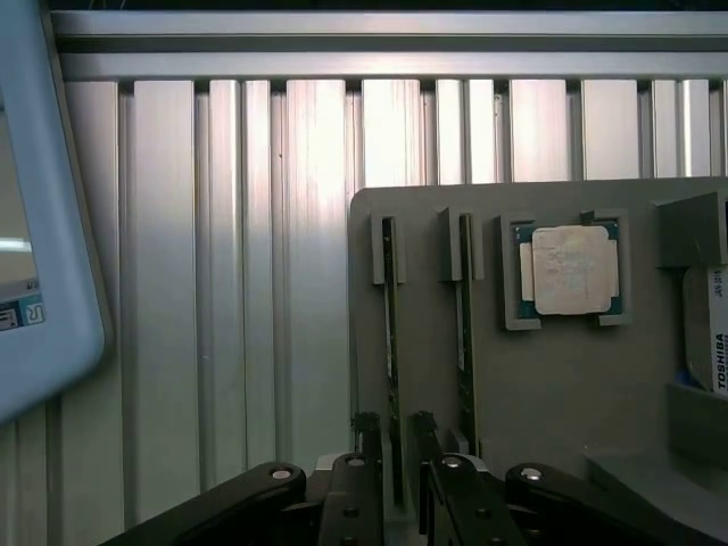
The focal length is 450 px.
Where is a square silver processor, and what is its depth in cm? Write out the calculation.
Location: (570, 278)
Opposite edges: (521, 272), (616, 268)
Size in pixels = sqrt((616 - 521)**2 + (272 - 268)**2) = 95 px
Physical size ~ 4.8 cm
Depth = focal length * physical size / size in pixels = 450 * 4.8 / 95 = 22.7 cm
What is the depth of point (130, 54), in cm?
23.6
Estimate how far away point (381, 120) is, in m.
0.240
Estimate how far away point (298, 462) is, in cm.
23.4
